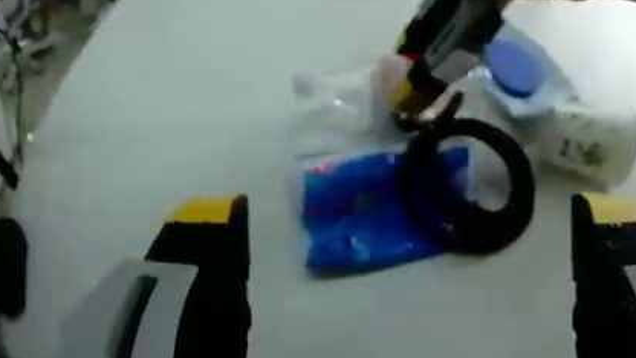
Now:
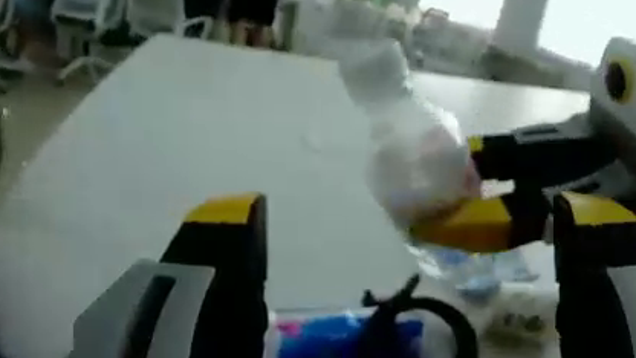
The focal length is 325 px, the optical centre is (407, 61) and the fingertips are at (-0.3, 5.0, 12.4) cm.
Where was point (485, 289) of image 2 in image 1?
[537, 114]
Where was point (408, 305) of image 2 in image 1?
[452, 129]
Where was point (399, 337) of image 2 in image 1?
[443, 168]
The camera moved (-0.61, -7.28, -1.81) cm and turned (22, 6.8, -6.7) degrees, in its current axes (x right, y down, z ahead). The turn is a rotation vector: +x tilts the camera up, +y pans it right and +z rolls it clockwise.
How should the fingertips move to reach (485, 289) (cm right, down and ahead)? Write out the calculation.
Same point in image 1: (537, 114)
Lens distortion: too large to triangulate
Depth by eye ≈ 28.2 cm
Right of the camera ≈ 8.5 cm
Down from the camera ≈ 24.8 cm
From the fingertips = (right, down, depth) - fingertips = (8.5, 24.8, 28.2) - (-0.3, 5.0, 12.4) = (8.8, 19.8, 15.8) cm
Between the fingers? no
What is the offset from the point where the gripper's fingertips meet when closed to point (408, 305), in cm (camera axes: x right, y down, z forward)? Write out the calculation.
Same point in image 1: (452, 129)
Lens distortion: too large to triangulate
Depth by eye ≈ 23.0 cm
Right of the camera ≈ 0.1 cm
Down from the camera ≈ 21.7 cm
From the fingertips = (right, down, depth) - fingertips = (0.1, 21.7, 23.0) - (-0.3, 5.0, 12.4) = (0.4, 16.7, 10.6) cm
Between the fingers? no
